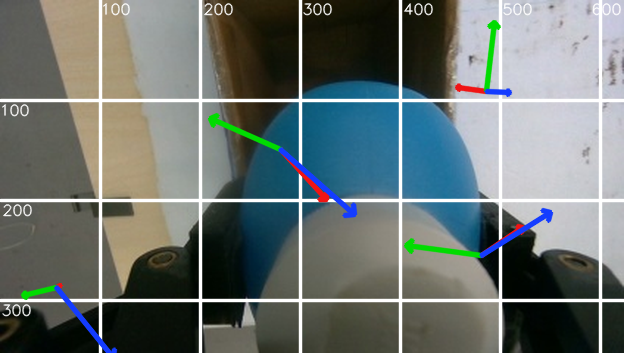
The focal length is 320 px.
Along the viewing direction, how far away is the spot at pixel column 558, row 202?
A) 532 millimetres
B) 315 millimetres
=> B
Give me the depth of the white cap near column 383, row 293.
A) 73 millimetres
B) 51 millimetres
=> B
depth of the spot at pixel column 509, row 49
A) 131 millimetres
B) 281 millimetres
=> B
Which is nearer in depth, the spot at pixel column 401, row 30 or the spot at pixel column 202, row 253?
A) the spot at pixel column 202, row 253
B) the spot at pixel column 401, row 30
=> A
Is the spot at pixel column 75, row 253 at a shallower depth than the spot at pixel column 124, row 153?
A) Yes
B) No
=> B
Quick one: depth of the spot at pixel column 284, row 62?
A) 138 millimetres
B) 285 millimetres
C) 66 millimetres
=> B
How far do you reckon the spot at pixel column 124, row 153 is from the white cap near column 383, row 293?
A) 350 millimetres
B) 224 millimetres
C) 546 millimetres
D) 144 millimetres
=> A
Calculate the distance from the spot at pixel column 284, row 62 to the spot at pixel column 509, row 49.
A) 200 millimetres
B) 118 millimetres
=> A
